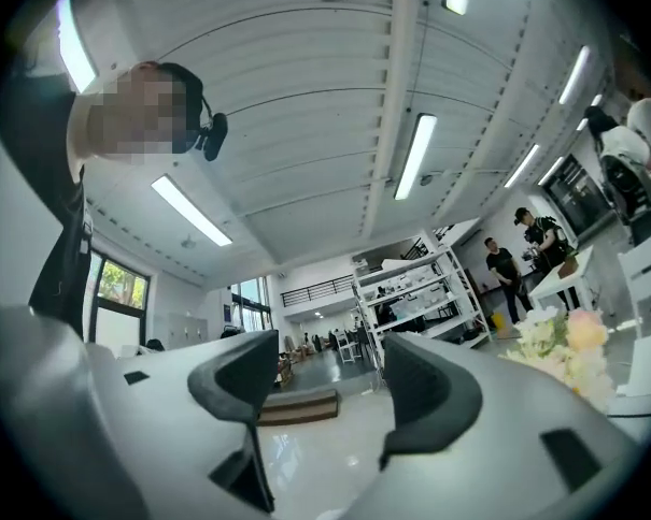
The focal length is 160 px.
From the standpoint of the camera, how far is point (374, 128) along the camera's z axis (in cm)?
141.5

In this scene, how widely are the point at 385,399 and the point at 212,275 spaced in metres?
4.06

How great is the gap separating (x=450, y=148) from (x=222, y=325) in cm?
579.8

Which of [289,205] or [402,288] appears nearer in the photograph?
[289,205]

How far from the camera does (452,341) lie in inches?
88.45

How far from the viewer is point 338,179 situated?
1985mm

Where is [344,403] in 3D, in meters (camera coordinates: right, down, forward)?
(0.271, 2.169, 1.971)

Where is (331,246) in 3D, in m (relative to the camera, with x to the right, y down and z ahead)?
(0.134, -0.282, 3.363)

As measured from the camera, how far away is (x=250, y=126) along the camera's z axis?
1134mm

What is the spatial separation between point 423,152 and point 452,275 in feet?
8.37

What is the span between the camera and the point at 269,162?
153.5 centimetres

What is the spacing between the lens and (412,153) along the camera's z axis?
138.6 centimetres

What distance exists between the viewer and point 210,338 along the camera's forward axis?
296.0cm

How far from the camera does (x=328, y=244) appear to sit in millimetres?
3385

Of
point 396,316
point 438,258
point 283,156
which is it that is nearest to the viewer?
point 283,156

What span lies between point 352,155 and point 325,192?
0.62 metres

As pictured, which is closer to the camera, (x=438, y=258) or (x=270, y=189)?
(x=270, y=189)

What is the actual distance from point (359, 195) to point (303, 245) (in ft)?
4.85

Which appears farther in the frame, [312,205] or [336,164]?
[312,205]

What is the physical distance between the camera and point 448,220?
3452 mm

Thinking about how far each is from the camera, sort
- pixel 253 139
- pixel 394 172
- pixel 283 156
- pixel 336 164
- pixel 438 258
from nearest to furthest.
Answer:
pixel 253 139 < pixel 283 156 < pixel 336 164 < pixel 394 172 < pixel 438 258

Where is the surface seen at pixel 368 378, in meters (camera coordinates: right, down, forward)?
(0.702, 1.998, 2.314)

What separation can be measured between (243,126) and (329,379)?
3.80 metres
